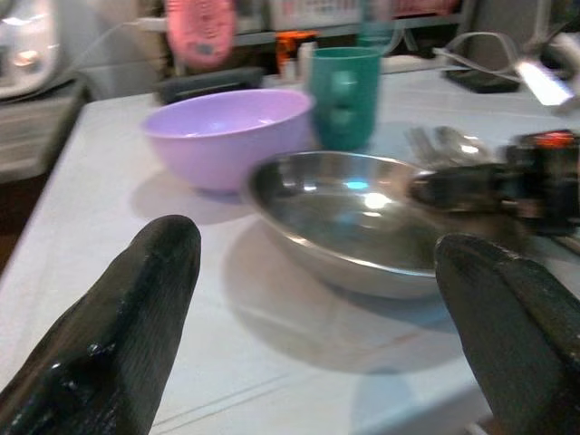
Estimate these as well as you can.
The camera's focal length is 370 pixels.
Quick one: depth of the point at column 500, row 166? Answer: 8.8 inches
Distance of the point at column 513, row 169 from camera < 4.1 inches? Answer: No
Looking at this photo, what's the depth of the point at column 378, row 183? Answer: 11.5 inches
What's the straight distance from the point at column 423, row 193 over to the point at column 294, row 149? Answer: 4.0 inches
